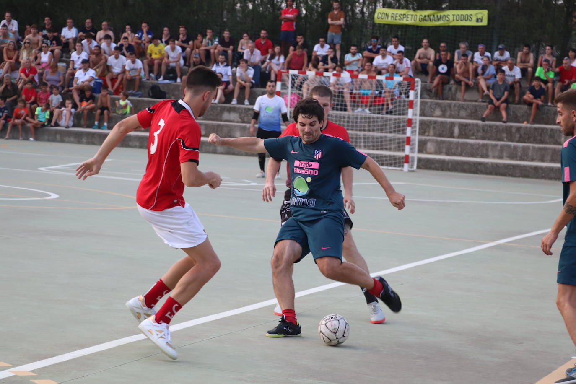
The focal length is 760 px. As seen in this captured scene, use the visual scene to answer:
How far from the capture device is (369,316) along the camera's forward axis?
6.46 m

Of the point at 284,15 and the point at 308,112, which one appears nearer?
the point at 308,112

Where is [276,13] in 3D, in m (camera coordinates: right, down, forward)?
(-0.44, -6.87, 29.33)

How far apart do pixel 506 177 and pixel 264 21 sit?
40.5 ft

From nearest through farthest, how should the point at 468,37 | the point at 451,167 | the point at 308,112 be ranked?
the point at 308,112 → the point at 451,167 → the point at 468,37

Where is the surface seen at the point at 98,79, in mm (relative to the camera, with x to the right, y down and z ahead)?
(-6651, -3946, 26688)

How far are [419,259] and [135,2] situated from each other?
81.0ft

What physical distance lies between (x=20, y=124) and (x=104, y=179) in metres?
11.4

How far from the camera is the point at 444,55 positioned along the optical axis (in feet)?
81.4

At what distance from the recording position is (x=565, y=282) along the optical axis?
16.0 ft

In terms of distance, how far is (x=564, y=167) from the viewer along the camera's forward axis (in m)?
4.84

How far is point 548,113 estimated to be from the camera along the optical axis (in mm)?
23297

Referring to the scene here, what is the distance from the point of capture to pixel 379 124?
24.3 meters

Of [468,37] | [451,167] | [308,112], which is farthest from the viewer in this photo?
[468,37]

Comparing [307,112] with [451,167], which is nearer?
[307,112]

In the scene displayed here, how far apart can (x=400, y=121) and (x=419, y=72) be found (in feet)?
8.80

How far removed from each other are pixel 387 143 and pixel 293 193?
18.5 meters

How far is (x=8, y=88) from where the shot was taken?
87.3ft

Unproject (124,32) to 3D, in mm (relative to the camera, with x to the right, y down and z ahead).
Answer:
(-6576, -6408, 30578)

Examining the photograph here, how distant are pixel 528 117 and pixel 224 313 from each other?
19339mm

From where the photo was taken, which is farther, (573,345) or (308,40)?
(308,40)

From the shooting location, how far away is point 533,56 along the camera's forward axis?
24.2 meters

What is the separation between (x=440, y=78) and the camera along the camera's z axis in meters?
24.9
